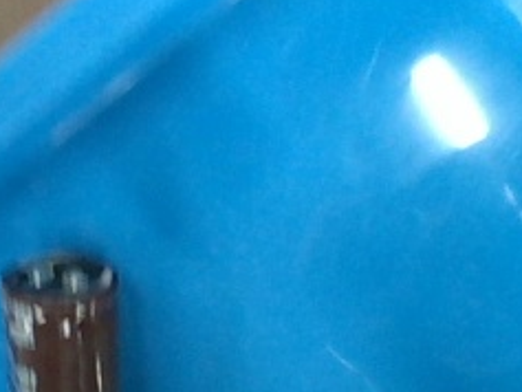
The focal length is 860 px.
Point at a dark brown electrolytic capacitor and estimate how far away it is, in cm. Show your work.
Pixel: (62, 296)
Edges: (11, 389), (117, 387)
Size in pixels = √((117 - 11)² + (389 - 387)²) = 106 px
True size ≈ 2.6 cm
Depth = focal length × true size / size in pixels = 860 × 2.6 / 106 = 21.1 cm
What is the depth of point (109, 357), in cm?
21.0
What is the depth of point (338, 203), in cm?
21.7
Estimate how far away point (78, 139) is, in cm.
21.5
